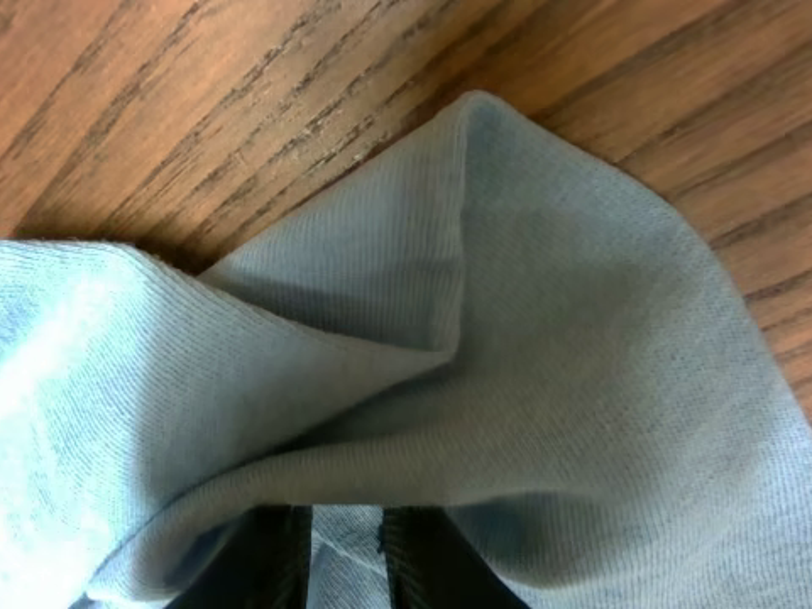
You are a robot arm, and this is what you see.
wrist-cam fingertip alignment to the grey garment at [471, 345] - Right 1.8 centimeters and up 3.3 centimeters.
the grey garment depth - 7.7 centimeters.
